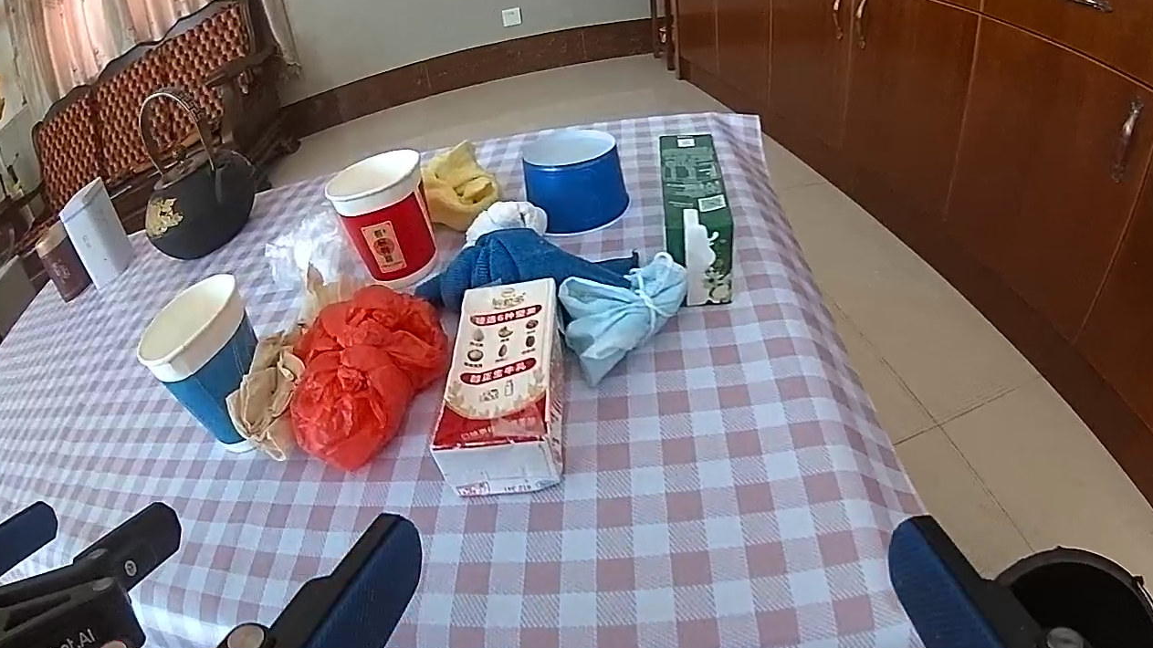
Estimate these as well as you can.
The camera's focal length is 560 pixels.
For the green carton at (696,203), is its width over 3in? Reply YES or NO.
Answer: NO
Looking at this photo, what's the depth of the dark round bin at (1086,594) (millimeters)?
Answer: 383mm
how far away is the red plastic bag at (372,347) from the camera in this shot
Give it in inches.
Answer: 9.9in
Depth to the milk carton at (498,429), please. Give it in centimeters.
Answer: 22.3cm
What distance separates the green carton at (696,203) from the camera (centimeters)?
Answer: 30.8cm
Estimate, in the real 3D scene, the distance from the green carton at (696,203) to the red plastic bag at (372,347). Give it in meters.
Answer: 0.190m
